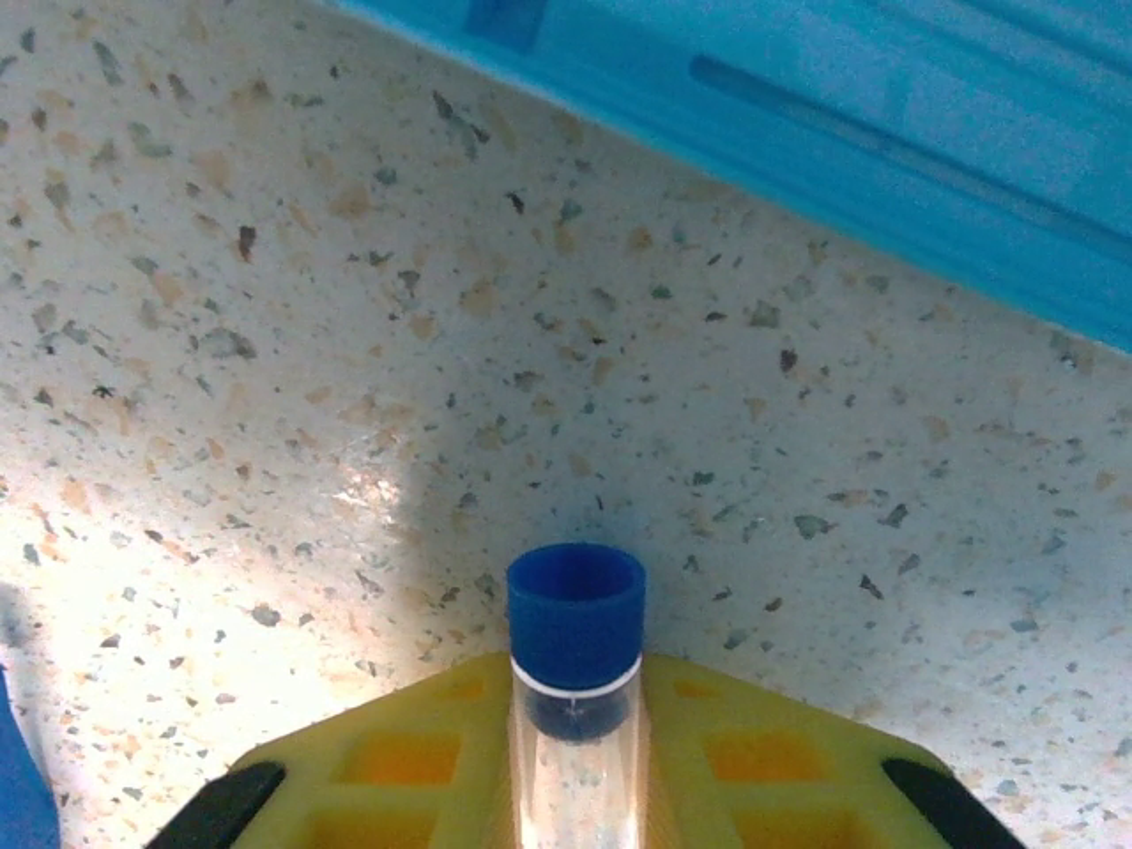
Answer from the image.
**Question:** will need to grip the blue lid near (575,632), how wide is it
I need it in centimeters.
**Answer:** 1.4 centimeters

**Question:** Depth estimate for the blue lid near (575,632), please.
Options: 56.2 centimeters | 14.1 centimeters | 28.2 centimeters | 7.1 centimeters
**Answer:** 7.1 centimeters

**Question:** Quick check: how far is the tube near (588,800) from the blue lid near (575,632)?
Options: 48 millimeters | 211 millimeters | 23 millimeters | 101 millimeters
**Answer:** 23 millimeters

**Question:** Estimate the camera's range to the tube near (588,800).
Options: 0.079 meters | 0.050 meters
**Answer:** 0.079 meters

